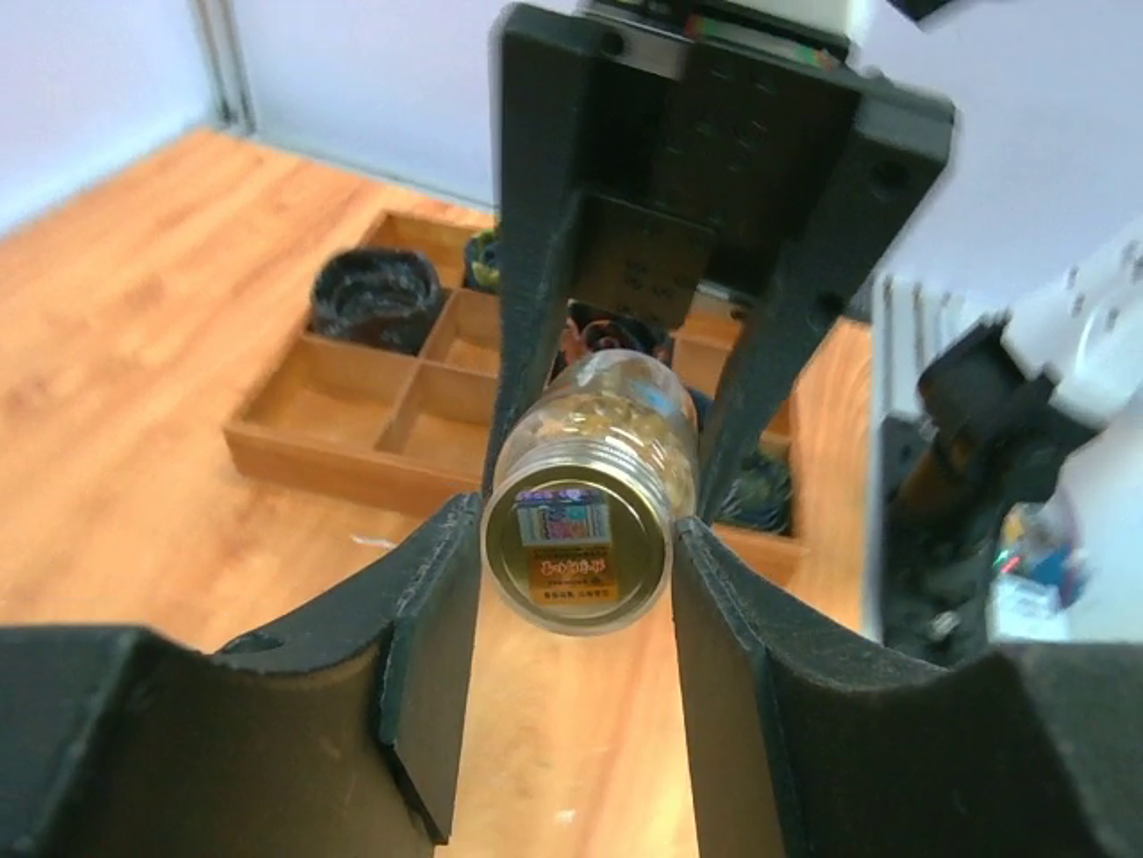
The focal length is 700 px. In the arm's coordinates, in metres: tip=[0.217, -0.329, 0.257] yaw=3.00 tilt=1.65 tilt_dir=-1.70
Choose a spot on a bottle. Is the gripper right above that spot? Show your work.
Bottle: pixel (597, 469)
Going straight down, the gripper lands at: (579, 522)
Gap right in the picture ≈ 0.001 m
Gap up in the picture ≈ -0.001 m
Picture right, in the arm's axes = (cos(yaw), sin(yaw)) = (cos(3.00), sin(3.00)) = (-0.990, 0.141)
Picture up, in the arm's axes = (-sin(yaw), cos(yaw)) = (-0.141, -0.990)
Move = gap right × picture right + gap up × picture up = 0.001 × (-0.990, 0.141) + (-0.001) × (-0.141, -0.990) = (-0.001, 0.001) m
Target = tip + move = (0.217, -0.329) + (-0.001, 0.001) = (0.216, -0.328) m
Distance to move = √((-0.001)² + 0.001²) = 0.001 m
Lined up (within 0.02 m)? 0.001 < 0.02, so yes
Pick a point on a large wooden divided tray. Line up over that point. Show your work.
Large wooden divided tray: pixel (418, 424)
Going straight down, the gripper lands at: (579, 522)
Gap right in the picture ≈ -0.085 m
Gap up in the picture ≈ 0.249 m
Picture right, in the arm's axes = (cos(yaw), sin(yaw)) = (cos(3.00), sin(3.00)) = (-0.990, 0.141)
Picture up, in the arm's axes = (-sin(yaw), cos(yaw)) = (-0.141, -0.990)
Move = gap right × picture right + gap up × picture up = -0.085 × (-0.990, 0.141) + 0.249 × (-0.141, -0.990) = (0.049, -0.258) m
Target = tip + move = (0.217, -0.329) + (0.049, -0.258) = (0.266, -0.587) m
Distance to move = √(0.049² + (-0.258)²) = 0.263 m
Lined up before moving (within 0.02 m)? 0.263 ≥ 0.02, so no
